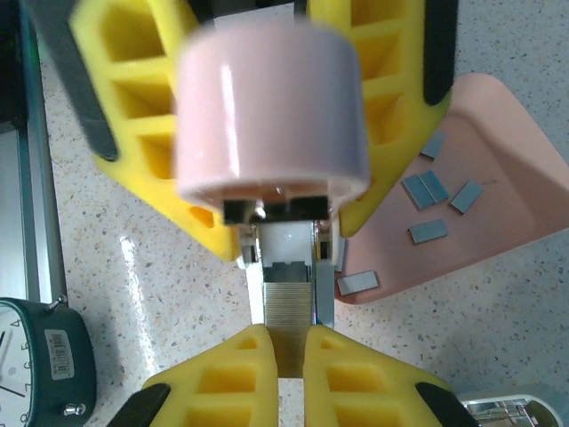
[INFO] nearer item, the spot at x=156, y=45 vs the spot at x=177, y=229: spot at x=156, y=45
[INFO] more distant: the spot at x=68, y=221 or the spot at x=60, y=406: spot at x=68, y=221
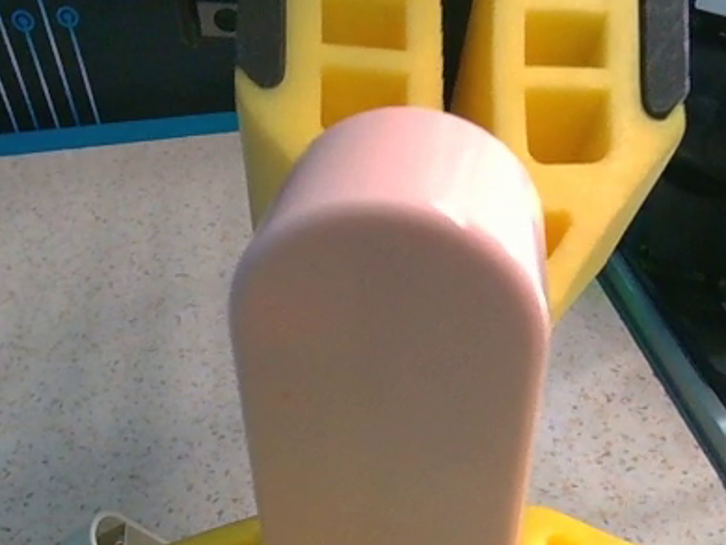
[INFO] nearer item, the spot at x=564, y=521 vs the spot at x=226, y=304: spot at x=564, y=521
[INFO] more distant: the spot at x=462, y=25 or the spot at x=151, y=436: spot at x=151, y=436
